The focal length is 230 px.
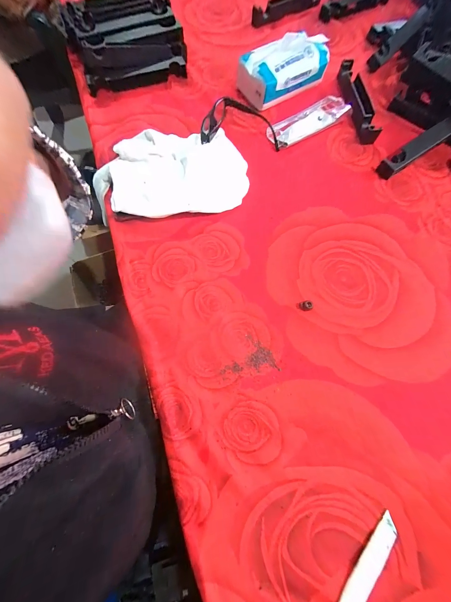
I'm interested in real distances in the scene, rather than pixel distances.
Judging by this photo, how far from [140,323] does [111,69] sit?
519 millimetres

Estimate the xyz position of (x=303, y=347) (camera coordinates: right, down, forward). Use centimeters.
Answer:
(11.1, 6.7, 33.1)

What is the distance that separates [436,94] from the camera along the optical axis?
41.9 centimetres

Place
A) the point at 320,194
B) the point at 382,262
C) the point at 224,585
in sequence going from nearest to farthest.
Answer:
the point at 224,585, the point at 382,262, the point at 320,194

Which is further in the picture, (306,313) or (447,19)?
(447,19)

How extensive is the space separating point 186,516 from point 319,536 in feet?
0.500

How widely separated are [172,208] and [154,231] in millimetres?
49

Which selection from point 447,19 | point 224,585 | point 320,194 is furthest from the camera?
point 447,19

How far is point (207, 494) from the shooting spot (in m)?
0.270

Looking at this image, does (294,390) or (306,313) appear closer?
(294,390)

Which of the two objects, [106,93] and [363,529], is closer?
[363,529]

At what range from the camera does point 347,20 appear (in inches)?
21.54

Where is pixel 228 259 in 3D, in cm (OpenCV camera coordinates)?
(0.4, -6.7, 37.2)

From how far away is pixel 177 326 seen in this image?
1.101 ft

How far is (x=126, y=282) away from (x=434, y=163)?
1.890ft

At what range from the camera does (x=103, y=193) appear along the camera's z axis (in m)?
0.400

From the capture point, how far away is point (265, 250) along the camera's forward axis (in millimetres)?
380

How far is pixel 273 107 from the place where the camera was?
463 millimetres

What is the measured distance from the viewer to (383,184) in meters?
0.409

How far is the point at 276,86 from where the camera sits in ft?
1.401

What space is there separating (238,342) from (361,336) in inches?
6.99

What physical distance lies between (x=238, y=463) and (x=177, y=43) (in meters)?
0.741

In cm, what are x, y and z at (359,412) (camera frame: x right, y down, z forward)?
(17.5, 14.5, 30.3)
